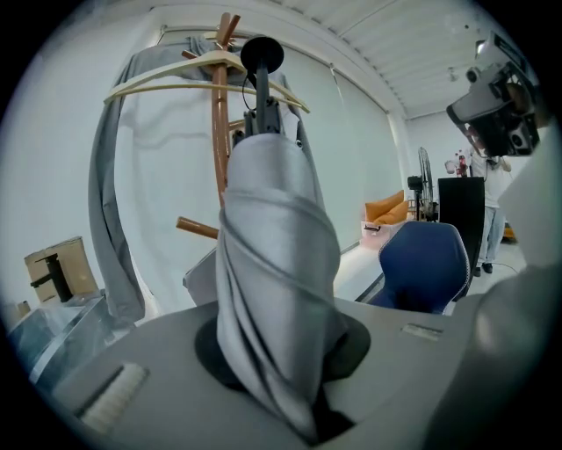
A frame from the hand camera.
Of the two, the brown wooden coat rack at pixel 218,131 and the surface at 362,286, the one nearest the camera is the brown wooden coat rack at pixel 218,131.
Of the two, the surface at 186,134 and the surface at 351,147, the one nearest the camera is the surface at 186,134.
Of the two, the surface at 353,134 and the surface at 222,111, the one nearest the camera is the surface at 222,111.
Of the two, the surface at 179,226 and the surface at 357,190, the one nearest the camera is the surface at 179,226.
